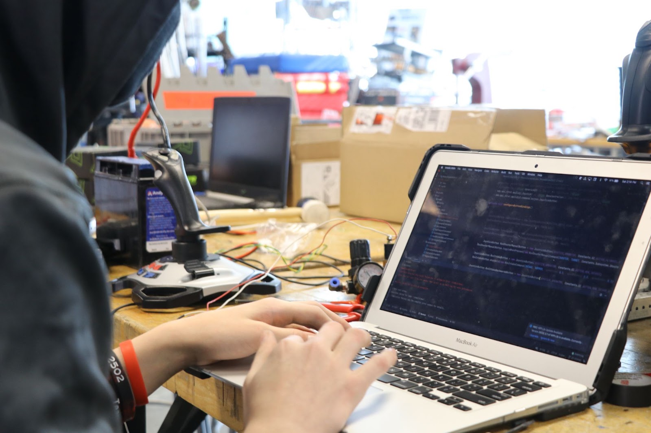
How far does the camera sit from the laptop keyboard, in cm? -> Roughly 100.2 centimetres
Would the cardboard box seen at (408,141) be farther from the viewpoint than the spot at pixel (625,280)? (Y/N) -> Y
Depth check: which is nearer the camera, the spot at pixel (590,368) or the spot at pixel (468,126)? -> The spot at pixel (590,368)
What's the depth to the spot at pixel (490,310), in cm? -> Roughly 106.4 centimetres
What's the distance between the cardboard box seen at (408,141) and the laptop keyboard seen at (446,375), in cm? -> Roughly 79.8 centimetres
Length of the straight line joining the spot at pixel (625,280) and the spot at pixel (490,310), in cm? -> Roughly 14.8 centimetres
